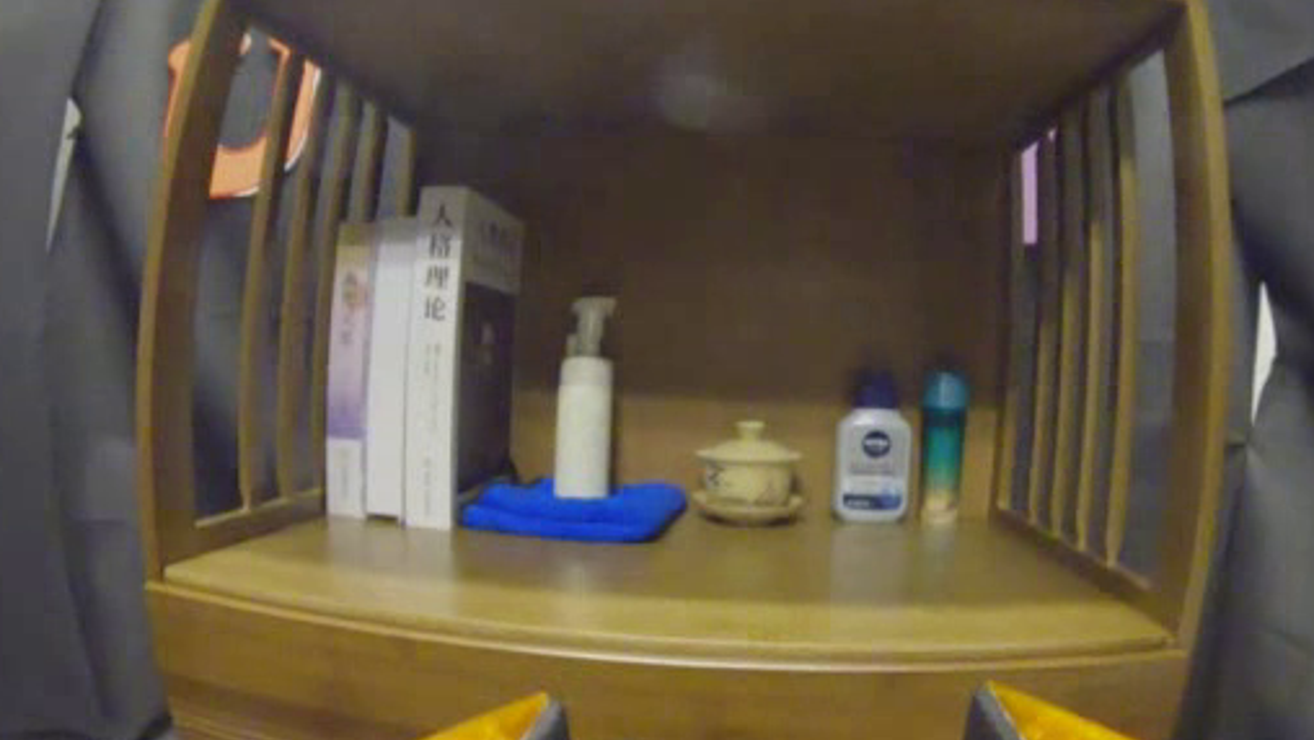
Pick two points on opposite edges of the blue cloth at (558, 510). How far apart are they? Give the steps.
Real span: about 15.5 cm
Opposite edges: (464, 508), (678, 513)
Apparent span = sqrt((678 - 464)^2 + (513 - 508)^2) = 214 px
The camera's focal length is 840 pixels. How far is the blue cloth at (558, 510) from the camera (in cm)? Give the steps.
Distance = focal length * real span / apparent span = 840 * 15.5 / 214 = 60.8 cm
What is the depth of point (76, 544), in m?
0.834
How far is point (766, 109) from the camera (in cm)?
62.5
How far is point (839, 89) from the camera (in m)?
0.574
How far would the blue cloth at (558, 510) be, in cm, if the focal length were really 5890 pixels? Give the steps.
Distance = focal length * real span / apparent span = 5890 * 15.5 / 214 = 426.6 cm
